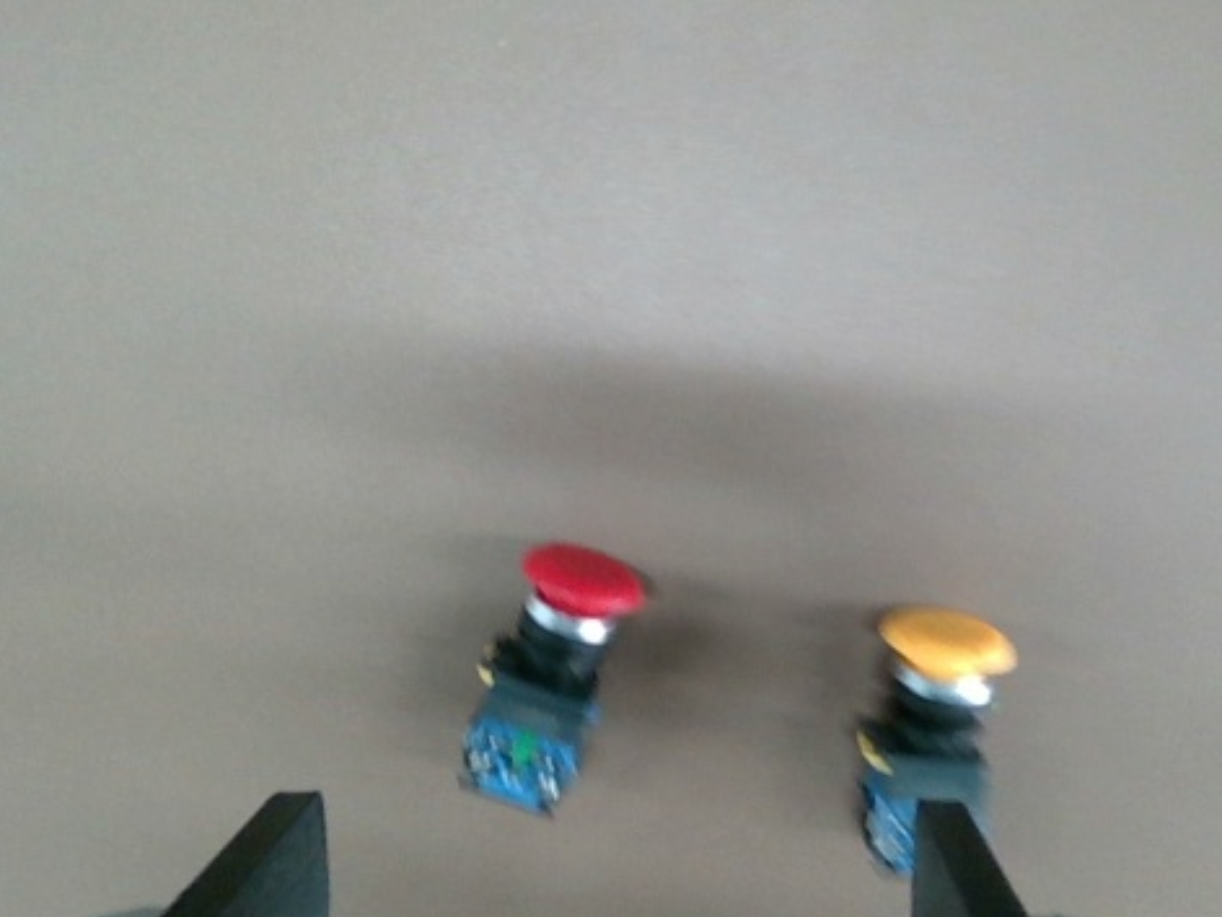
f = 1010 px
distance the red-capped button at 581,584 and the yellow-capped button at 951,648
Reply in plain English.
Close to 11.6 centimeters.
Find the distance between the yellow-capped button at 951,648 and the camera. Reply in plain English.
Estimated at 31.0 centimeters.
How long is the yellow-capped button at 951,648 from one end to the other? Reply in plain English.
close to 4.3 centimeters
